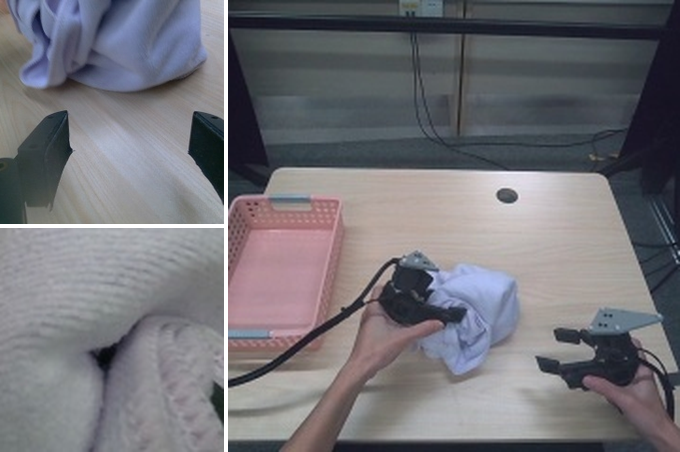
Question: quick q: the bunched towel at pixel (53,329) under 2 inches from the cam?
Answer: no

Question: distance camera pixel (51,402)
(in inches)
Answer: approx. 2.9 inches

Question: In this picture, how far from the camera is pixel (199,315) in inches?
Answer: approx. 3.9 inches

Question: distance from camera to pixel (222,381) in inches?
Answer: approx. 3.8 inches

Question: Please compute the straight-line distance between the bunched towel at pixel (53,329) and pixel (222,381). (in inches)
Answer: approx. 1.6 inches

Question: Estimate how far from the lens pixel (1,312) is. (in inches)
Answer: approx. 2.9 inches

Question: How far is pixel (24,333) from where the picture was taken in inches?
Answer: approx. 2.8 inches

